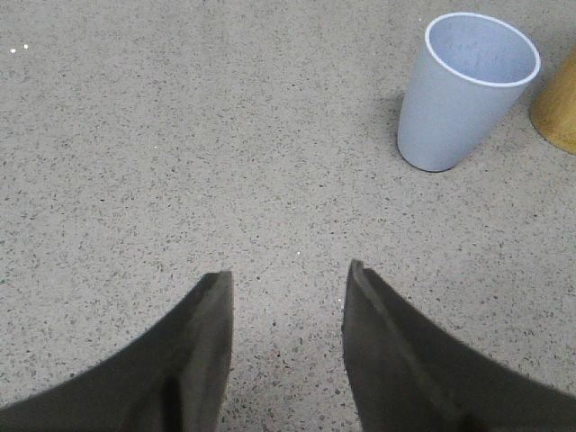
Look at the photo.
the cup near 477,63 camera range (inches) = 13
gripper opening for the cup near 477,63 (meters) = 0.07
